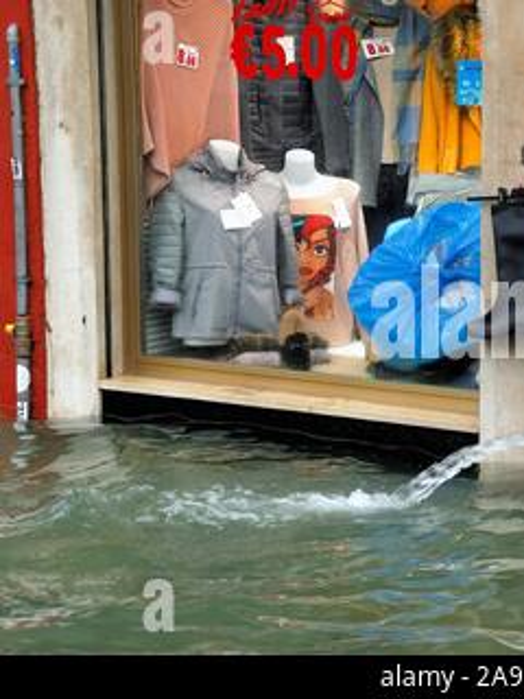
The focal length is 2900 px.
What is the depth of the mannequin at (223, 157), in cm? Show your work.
Edge pixels: (208, 148), (241, 148)
Physical size ≈ 17.8 cm
Apparent size = 241 − 208 = 33 px
Distance from the camera = focal length × physical size / apparent size = 2900 × 17.8 / 33 = 1564.2 cm
